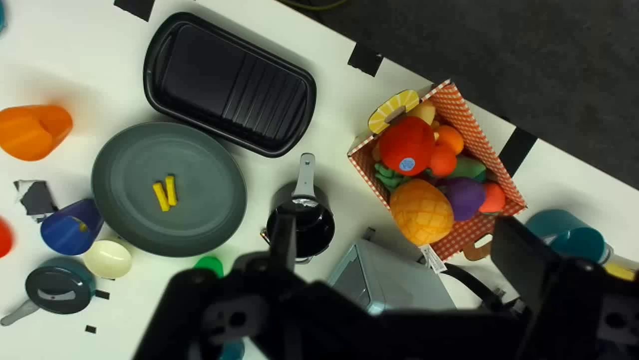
| the black ridged tray @ (229, 85) vs the cream bowl @ (108, 259) closest | The black ridged tray. |
| the cream bowl @ (108, 259) aperture needed | 8.3 cm. |
| lens-to-dark blue cup @ (70, 233) distance | 58.4 cm. |
